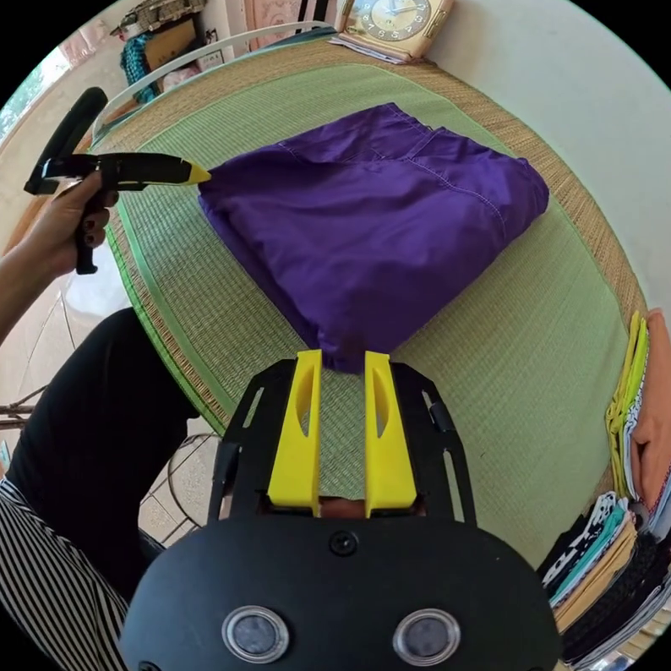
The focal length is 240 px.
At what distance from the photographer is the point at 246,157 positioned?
0.721 ft

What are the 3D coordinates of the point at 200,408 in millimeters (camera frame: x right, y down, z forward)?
(-124, 64, 190)

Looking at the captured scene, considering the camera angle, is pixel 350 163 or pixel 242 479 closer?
pixel 242 479

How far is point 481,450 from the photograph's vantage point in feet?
0.608

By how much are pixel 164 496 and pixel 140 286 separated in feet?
2.984

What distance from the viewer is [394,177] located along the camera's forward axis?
23.1 centimetres

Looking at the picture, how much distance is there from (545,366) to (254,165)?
1.344ft

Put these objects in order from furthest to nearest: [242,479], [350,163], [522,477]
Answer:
[350,163]
[522,477]
[242,479]

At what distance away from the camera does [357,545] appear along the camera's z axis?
3.9 cm

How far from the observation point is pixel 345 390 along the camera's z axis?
19.4 centimetres

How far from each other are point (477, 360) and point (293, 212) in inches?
9.01

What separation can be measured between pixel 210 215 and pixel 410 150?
25.1 centimetres

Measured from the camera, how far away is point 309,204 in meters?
0.216

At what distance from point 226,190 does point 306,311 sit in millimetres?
176

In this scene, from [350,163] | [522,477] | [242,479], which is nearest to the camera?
[242,479]

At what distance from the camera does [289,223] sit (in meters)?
0.210

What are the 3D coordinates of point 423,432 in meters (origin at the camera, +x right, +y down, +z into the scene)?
(0.030, 0.033, 0.073)

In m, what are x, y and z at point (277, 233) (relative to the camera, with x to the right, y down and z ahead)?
(-0.053, -0.094, 0.205)

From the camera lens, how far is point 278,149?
223 mm

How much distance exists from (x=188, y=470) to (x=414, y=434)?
0.939 m

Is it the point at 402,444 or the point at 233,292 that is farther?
the point at 233,292

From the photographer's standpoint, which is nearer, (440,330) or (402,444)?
(402,444)

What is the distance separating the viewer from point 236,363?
0.201 meters
